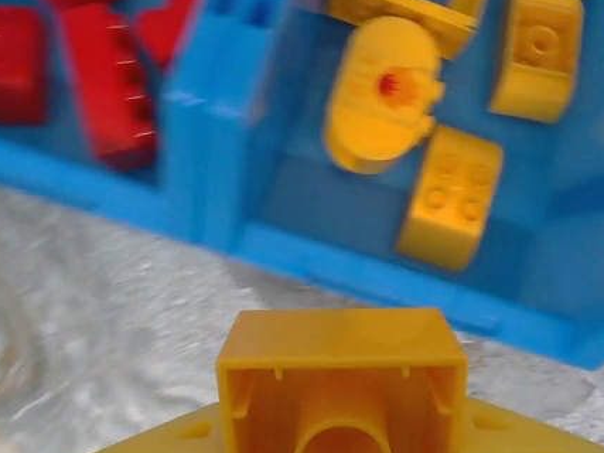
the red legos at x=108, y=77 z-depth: 22.8cm
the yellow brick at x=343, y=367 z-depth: 7.2cm
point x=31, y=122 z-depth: 25.3cm
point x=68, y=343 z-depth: 25.0cm
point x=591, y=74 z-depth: 24.9cm
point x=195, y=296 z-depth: 25.3cm
